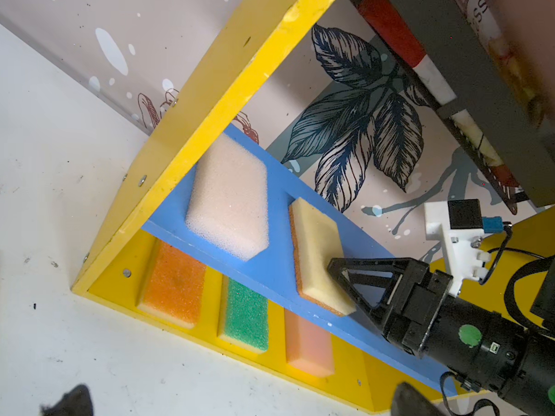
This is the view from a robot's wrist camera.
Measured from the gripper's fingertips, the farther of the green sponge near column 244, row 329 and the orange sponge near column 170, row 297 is the green sponge.
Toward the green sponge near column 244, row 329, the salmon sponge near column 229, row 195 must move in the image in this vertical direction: down.
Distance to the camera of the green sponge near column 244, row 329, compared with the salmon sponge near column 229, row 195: farther.
